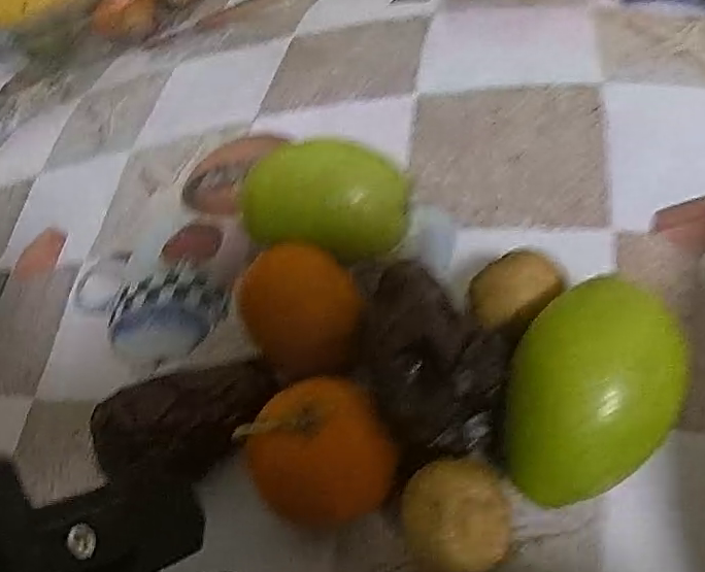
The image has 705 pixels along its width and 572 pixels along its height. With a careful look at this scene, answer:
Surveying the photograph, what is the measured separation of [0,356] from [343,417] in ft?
0.57

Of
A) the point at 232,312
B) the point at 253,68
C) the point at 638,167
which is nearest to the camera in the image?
the point at 638,167

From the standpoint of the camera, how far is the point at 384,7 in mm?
272

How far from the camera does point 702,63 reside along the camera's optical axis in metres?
0.19

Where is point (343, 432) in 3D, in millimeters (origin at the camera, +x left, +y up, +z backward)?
(2, -31, -132)

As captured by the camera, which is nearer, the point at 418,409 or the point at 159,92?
the point at 418,409

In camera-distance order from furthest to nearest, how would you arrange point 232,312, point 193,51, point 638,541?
point 193,51 → point 232,312 → point 638,541

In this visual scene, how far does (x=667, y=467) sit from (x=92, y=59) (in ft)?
1.26

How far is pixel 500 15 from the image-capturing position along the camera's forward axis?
0.24 metres

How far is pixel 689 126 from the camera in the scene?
17.8 centimetres

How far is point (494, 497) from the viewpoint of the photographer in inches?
4.80

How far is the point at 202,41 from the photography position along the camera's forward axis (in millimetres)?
311

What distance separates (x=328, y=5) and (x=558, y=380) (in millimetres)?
239

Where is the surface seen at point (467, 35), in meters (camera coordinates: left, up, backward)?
(-0.043, 0.101, -0.235)

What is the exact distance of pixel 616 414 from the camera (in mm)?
112

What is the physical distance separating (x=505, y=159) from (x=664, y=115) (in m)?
0.06

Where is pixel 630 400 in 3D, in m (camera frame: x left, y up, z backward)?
(-0.054, -0.020, -0.112)

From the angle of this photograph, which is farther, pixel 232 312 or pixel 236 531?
pixel 232 312

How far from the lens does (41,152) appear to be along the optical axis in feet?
1.02

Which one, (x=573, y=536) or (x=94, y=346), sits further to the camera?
(x=94, y=346)

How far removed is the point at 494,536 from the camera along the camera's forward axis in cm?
12.0

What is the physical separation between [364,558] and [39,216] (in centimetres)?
22.5

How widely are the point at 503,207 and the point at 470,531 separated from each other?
0.10m
